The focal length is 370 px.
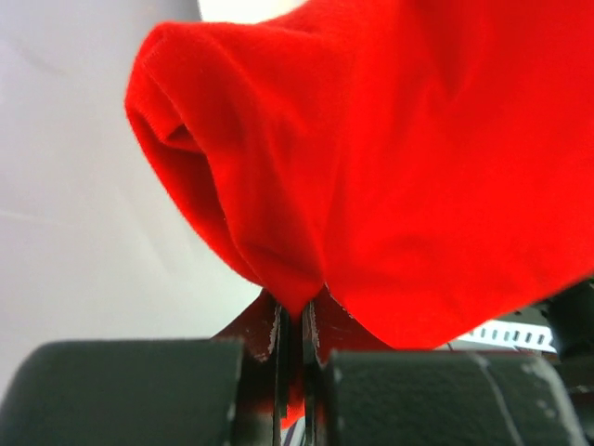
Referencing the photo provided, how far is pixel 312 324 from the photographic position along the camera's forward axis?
8.5 centimetres

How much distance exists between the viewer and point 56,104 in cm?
18.6

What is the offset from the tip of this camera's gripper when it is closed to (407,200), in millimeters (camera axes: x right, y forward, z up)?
(47, 8, 29)

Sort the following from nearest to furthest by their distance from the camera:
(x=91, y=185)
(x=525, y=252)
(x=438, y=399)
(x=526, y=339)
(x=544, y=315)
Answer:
(x=438, y=399)
(x=525, y=252)
(x=91, y=185)
(x=544, y=315)
(x=526, y=339)

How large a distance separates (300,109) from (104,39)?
173 mm

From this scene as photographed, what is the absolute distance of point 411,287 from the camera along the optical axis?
0.550 feet

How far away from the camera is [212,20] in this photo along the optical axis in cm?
23.7

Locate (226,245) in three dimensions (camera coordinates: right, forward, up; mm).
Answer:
(-22, 105, -6)

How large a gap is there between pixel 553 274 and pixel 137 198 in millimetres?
253

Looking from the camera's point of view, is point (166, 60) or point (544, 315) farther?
point (544, 315)

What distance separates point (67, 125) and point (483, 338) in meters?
0.42

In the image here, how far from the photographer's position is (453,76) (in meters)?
0.15

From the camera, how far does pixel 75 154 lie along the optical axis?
0.20 metres

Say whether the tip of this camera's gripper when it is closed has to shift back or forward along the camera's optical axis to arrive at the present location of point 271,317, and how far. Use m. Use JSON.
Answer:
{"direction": "back", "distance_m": 0.059}

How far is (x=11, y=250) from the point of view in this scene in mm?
171

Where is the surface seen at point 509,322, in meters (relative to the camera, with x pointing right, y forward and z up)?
(0.210, 0.366, -0.100)

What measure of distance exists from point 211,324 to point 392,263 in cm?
22.8

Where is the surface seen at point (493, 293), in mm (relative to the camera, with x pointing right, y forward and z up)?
(97, 183, -35)

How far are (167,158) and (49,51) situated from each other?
139 millimetres

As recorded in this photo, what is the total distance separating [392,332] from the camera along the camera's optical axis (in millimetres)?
169

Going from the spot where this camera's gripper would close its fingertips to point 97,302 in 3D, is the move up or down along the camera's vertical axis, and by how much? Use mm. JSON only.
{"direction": "down", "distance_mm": 29}

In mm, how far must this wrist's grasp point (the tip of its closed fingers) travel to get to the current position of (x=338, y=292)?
19

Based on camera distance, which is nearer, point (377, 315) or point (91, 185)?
point (377, 315)

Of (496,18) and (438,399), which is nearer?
(438,399)

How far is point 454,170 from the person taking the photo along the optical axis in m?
0.16

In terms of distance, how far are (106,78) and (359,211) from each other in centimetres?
17.3

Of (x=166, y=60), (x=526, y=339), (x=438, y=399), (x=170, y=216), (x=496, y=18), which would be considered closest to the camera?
(x=438, y=399)
